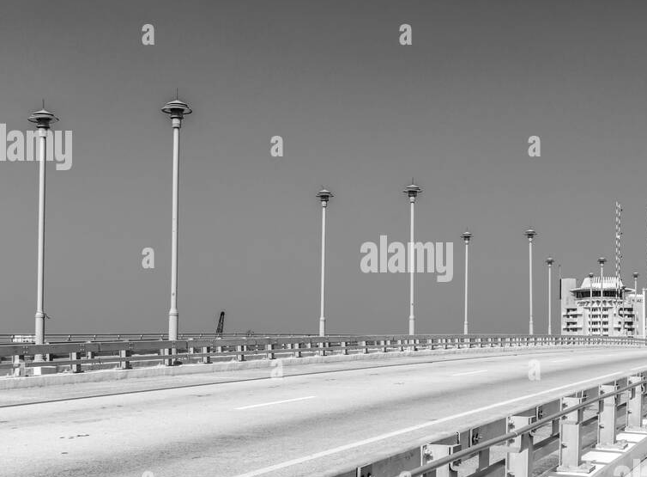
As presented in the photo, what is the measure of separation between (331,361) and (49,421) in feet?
77.7

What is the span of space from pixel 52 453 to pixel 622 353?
1955 inches

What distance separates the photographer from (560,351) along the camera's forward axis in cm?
6333

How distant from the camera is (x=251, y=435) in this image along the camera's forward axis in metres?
14.7

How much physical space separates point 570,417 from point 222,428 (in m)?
6.95

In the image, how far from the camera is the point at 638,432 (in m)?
12.8

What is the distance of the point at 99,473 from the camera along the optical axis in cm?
1123

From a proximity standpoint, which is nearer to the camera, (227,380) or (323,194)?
(227,380)

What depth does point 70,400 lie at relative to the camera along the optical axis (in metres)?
20.4

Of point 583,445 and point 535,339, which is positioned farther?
point 535,339

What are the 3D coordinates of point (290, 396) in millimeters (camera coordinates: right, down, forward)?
(-725, 3469, 21576)

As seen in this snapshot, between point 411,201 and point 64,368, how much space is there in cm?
2794

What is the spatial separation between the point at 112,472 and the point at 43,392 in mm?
12008

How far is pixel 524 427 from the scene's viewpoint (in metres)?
7.96

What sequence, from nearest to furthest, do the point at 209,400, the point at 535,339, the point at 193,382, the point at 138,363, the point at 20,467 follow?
the point at 20,467 → the point at 209,400 → the point at 193,382 → the point at 138,363 → the point at 535,339

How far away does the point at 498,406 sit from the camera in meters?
19.1

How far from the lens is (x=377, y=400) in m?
20.8

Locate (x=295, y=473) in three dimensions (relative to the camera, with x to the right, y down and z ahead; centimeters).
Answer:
(-32, 267, 1111)

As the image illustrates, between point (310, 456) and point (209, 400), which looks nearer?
point (310, 456)

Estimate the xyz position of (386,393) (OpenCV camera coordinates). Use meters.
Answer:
(1.46, 3.59, 22.69)

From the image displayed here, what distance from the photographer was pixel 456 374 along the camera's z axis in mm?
30461

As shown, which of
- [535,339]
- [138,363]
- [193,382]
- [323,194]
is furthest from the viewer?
[535,339]

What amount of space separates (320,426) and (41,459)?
4.99 meters
